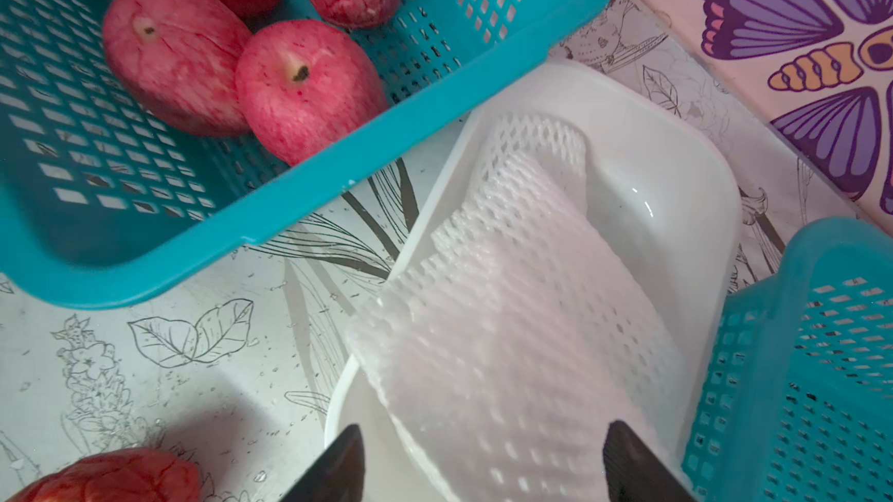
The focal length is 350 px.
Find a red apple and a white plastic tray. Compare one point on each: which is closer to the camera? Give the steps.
Red apple: pixel (310, 91), depth ~ 16.6 cm
White plastic tray: pixel (663, 202), depth ~ 24.0 cm
Compare the depths: 16.6 < 24.0
Closer: red apple
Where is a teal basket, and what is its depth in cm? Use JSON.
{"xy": [128, 200], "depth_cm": 15.1}
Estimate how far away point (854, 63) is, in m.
0.25
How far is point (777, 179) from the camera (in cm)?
28.4
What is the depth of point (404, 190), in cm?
23.7
